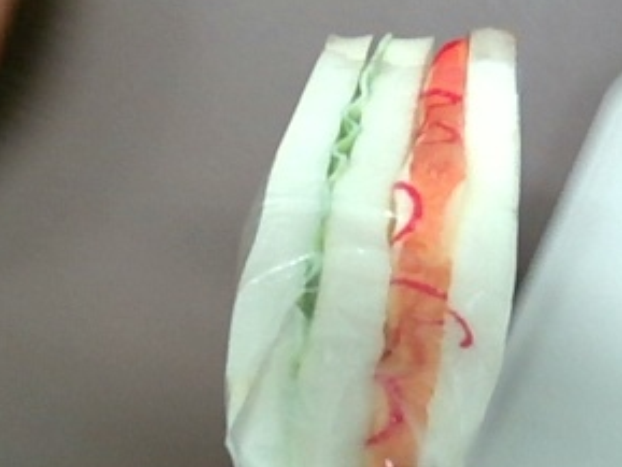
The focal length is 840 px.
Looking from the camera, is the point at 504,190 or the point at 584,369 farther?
the point at 584,369

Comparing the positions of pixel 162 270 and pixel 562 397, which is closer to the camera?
pixel 562 397

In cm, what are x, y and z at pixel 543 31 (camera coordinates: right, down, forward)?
(10.8, -9.4, 37.8)

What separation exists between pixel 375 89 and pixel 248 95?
0.852 ft

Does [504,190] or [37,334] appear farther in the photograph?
[37,334]

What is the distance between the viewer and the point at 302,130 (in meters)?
0.16

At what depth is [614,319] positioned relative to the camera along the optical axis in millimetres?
389

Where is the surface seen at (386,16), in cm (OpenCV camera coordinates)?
(3.6, -10.3, 39.2)

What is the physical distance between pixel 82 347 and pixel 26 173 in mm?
93

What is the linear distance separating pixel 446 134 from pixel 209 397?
12.57 inches

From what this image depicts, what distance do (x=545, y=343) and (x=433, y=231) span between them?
285 millimetres

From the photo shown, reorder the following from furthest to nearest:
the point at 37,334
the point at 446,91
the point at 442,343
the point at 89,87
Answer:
the point at 37,334
the point at 89,87
the point at 446,91
the point at 442,343

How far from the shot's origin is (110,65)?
1.382 ft

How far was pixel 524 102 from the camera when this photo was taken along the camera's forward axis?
0.39m

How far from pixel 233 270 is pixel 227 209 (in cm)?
3.0

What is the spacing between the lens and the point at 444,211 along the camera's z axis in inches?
5.35

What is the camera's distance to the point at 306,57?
403 millimetres

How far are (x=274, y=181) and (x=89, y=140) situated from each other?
0.987ft

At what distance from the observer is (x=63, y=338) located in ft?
1.48

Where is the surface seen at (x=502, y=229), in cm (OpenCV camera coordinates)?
(3.2, -0.1, 13.7)

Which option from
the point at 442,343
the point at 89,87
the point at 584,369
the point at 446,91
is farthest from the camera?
the point at 89,87

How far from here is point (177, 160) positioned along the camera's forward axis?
0.42m

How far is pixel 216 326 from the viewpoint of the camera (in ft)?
1.42
